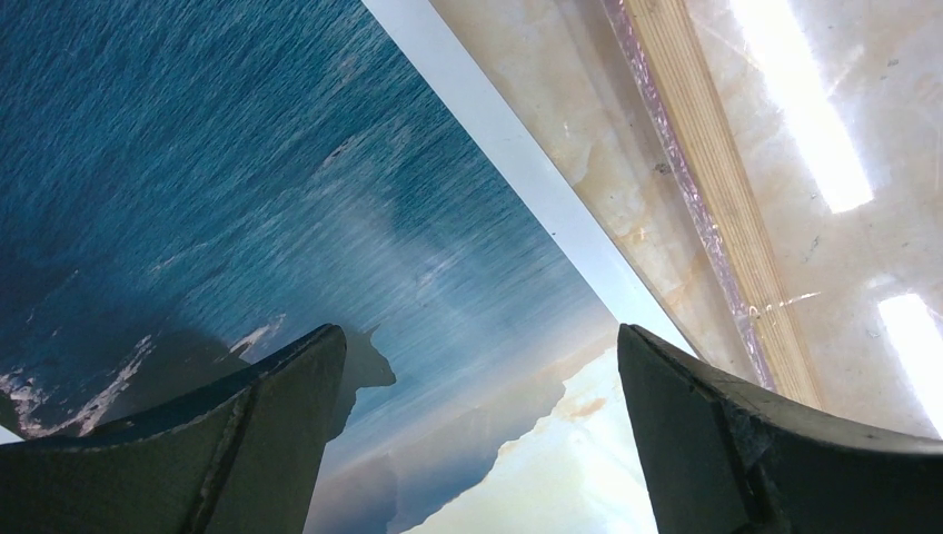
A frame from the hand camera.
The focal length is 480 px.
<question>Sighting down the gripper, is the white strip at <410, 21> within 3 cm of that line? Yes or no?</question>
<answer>no</answer>
